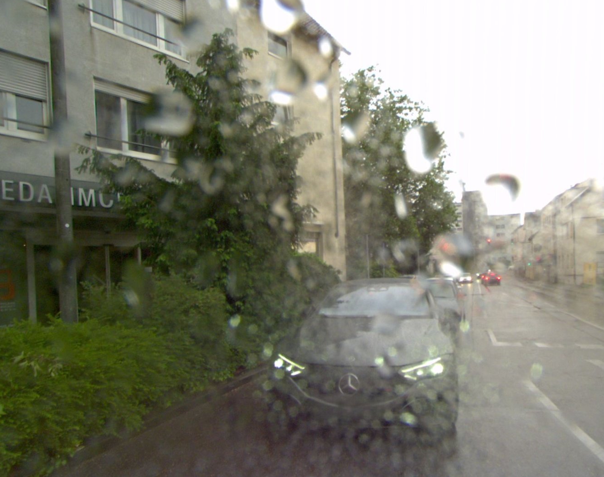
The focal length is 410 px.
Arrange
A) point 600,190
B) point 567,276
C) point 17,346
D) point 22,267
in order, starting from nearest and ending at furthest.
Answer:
point 17,346 < point 22,267 < point 600,190 < point 567,276

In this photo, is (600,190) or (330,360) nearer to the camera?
(330,360)

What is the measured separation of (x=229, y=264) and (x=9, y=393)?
3550mm

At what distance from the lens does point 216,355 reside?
5.91m

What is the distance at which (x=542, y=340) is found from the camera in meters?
9.44

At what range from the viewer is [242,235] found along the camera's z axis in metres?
7.14

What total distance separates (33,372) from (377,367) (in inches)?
119

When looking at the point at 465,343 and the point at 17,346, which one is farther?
the point at 465,343

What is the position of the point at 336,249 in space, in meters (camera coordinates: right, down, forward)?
(1.65, 0.52, 18.16)

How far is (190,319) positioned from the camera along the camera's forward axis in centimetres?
567

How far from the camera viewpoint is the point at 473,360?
737 centimetres

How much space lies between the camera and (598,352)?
7.71 meters

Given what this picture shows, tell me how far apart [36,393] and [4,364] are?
516mm

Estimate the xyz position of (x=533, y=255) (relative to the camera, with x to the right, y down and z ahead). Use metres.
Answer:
(35.49, 2.62, 59.30)

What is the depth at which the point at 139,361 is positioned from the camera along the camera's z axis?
460 cm

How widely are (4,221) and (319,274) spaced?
724 centimetres

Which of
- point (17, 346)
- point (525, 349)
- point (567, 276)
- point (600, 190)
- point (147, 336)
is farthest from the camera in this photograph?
point (567, 276)

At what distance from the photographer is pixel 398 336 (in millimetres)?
4311

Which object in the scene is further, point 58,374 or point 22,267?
point 22,267

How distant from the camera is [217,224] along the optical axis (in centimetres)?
687

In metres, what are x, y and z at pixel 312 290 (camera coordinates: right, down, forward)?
(0.33, 1.35, 10.49)

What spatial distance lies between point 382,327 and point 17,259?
9880 millimetres

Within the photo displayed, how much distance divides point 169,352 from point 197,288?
128 cm
